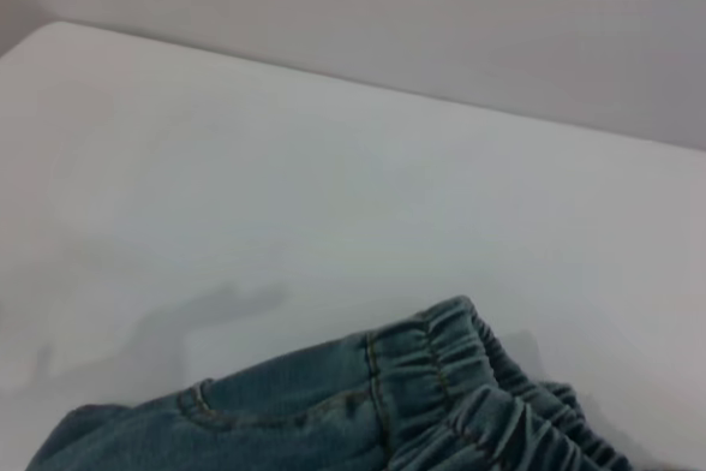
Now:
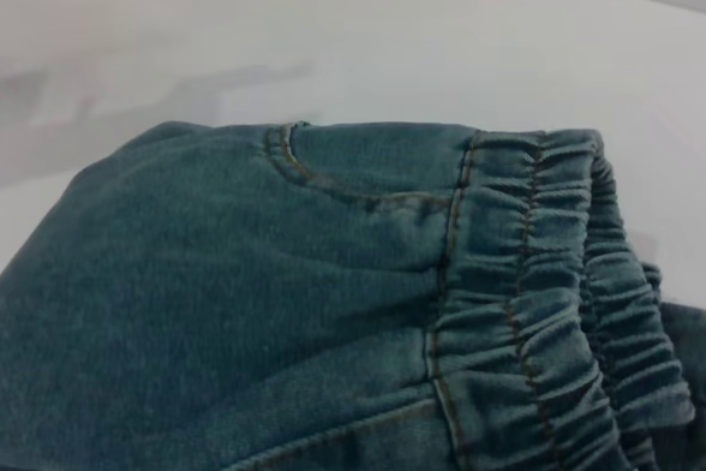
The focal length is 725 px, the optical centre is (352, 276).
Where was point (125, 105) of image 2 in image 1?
[56, 341]
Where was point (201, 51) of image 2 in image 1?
[126, 254]
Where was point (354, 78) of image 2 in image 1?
[293, 273]
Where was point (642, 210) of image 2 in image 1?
[633, 433]
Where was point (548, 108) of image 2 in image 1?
[504, 295]
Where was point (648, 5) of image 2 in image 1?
[587, 138]
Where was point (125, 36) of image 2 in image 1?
[44, 245]
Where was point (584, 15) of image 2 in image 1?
[520, 159]
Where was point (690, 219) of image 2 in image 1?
[687, 440]
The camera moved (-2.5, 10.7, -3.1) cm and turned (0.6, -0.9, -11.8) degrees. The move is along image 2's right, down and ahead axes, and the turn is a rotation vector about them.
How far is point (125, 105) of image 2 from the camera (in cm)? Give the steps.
Same point in image 1: (56, 341)
Lens distortion: small
With the camera's turn undone = (56, 341) rotated by (-0.6, 0.9, 11.8) degrees = (61, 288)
Shift in y = 288 - 105 = 183 px
Pixels from centre = 288 - 276 = 12 px
Depth = (focal length · move down - pixels from centre · move ahead) / shift = (725 · 10.7 - 12 · (-3.1)) / 183 = (7757.5 - (-37.2)) / 183 = 7794.7 / 183 = 42.6 cm
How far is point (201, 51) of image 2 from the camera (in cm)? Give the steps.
Same point in image 1: (126, 254)
Lens distortion: small
With the camera's turn undone = (126, 254) rotated by (-0.6, 0.9, 11.8) degrees = (147, 217)
Shift in y = 217 - 51 = 166 px
Pixels from centre = 217 - 276 = -59 px
Depth = (focal length · move down - pixels from centre · move ahead) / shift = (725 · 10.7 - (-59) · (-3.1)) / 166 = (7757.5 - 182.9) / 166 = 7574.6 / 166 = 45.6 cm
